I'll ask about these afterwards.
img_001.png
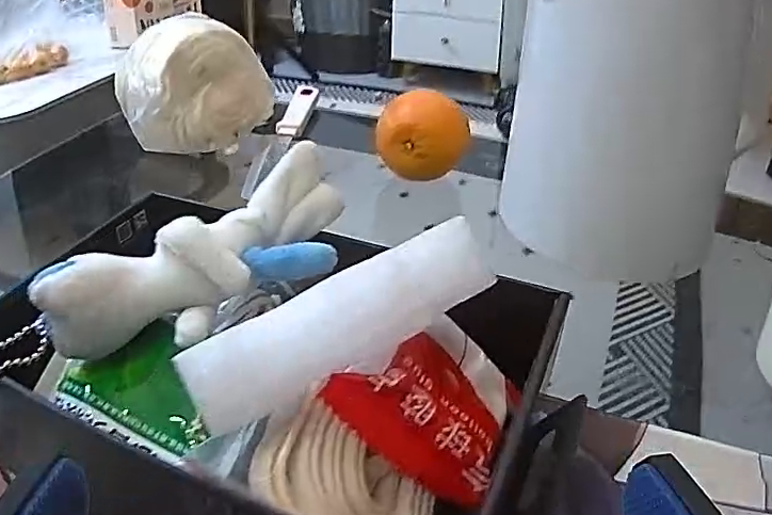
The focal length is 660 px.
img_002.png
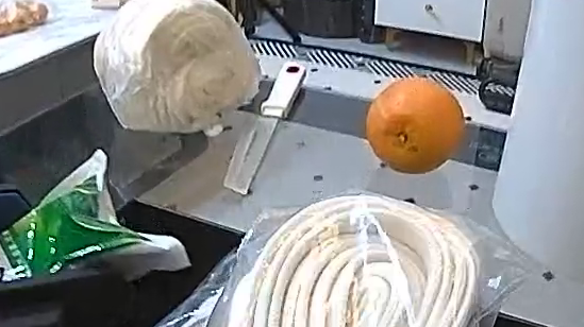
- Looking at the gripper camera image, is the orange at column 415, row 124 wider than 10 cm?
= no
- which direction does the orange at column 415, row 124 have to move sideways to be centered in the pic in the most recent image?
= left
